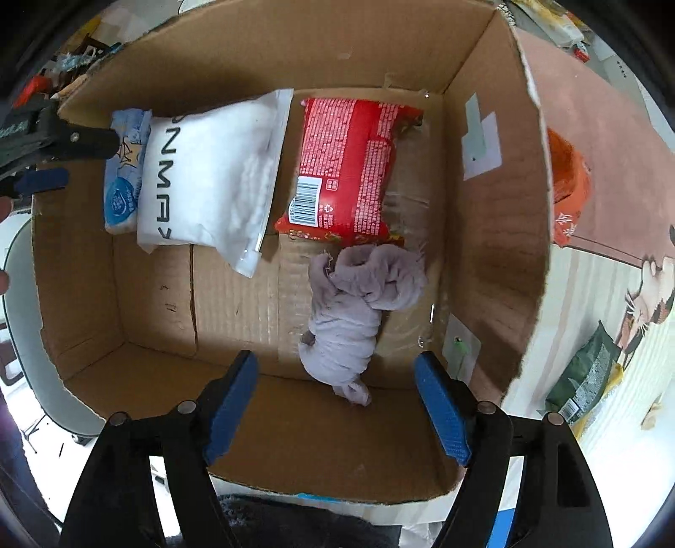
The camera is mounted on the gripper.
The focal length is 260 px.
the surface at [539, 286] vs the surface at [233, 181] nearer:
The surface at [539, 286]
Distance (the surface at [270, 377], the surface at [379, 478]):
12.9 cm
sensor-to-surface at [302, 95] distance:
15.8 cm
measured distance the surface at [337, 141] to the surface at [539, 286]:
12.7 cm
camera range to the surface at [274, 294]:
19.7 cm
